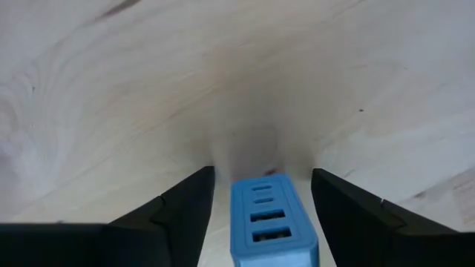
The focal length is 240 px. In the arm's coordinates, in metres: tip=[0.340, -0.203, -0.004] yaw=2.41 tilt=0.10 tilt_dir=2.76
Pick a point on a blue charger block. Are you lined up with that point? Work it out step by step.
Blue charger block: at (274, 240)
Spot straight below the gripper: (261, 177)
Gap right in the image ≈ -0.004 m
Gap up in the image ≈ 0.003 m
Image right, in the arm's axes = (cos(yaw), sin(yaw)) = (cos(2.41), sin(2.41)) = (-0.744, 0.668)
Image up, in the arm's axes = (-sin(yaw), cos(yaw)) = (-0.668, -0.744)
Move = gap right * image right + gap up * image up = -0.004 * (-0.744, 0.668) + 0.003 * (-0.668, -0.744) = (0.001, -0.005) m
Goal = tip + move = (0.340, -0.203) + (0.001, -0.005) = (0.341, -0.208) m
Length of the move = sqrt(0.001^2 + (-0.005)^2) = 0.005 m
Lined up (within 0.02 m)? 0.005 < 0.02, so yes
